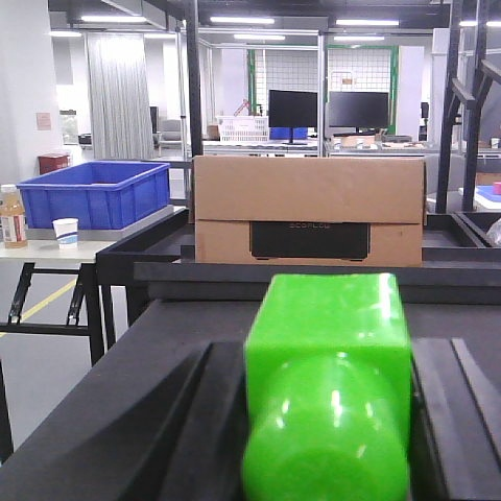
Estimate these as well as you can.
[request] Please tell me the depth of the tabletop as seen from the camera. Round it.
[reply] Approximately 1.5 metres
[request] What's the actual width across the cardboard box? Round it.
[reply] Approximately 0.2 metres
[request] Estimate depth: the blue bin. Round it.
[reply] Approximately 1.5 metres
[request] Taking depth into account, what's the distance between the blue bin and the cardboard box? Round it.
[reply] Approximately 0.8 metres
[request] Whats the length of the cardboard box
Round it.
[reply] Approximately 0.4 metres
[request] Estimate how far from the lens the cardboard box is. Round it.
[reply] Approximately 1.0 metres
